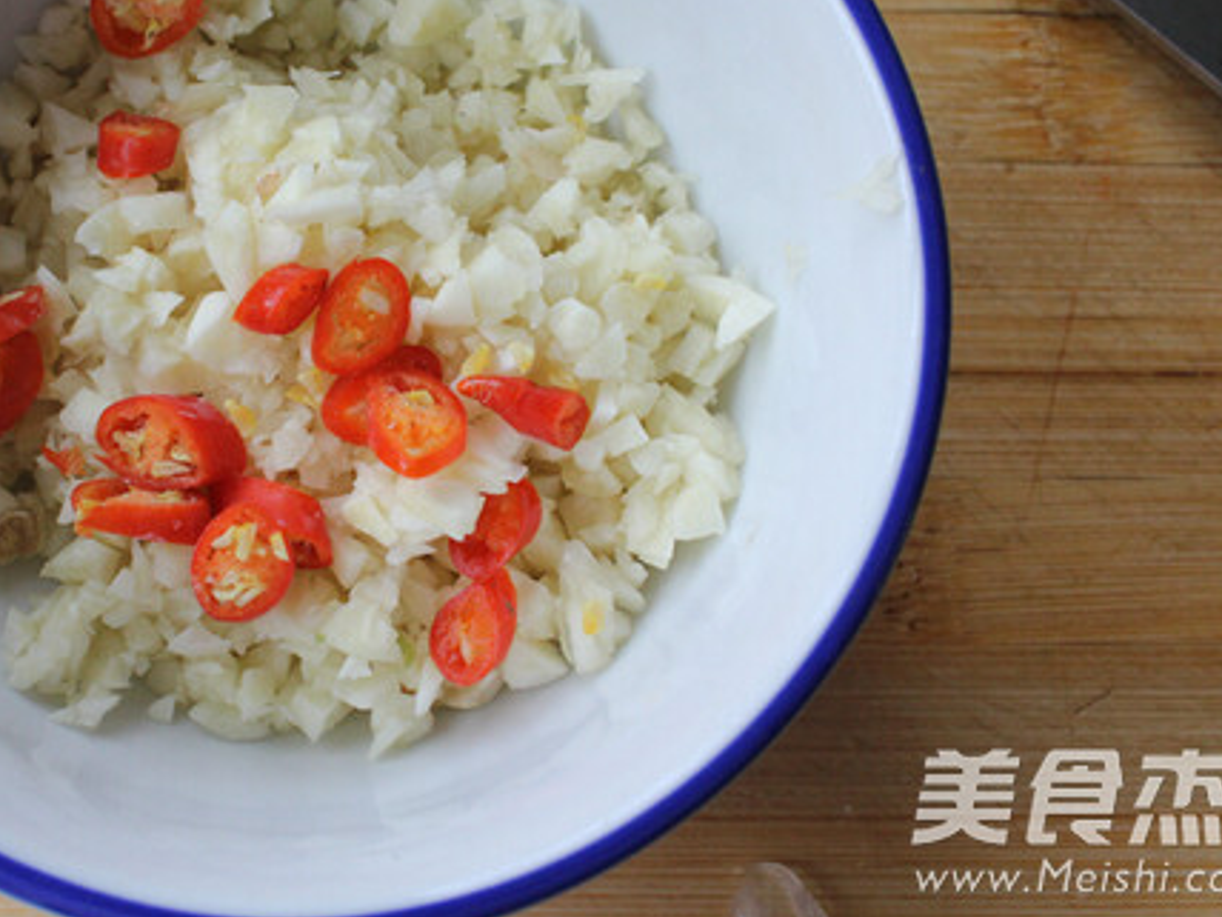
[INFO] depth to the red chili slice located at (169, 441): 0.20 meters.
